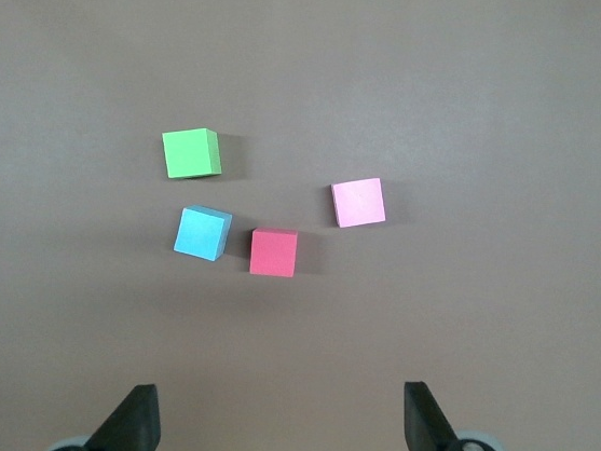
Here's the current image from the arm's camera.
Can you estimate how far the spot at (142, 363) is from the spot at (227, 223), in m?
It comes to 0.273m.

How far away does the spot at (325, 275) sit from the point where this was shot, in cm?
63.3cm, roughly.

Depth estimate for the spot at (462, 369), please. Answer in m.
I'd estimate 0.640m.

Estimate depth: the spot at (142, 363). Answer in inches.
About 26.0in.

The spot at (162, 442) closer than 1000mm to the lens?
Yes

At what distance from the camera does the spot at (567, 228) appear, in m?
Looks like 0.609m.

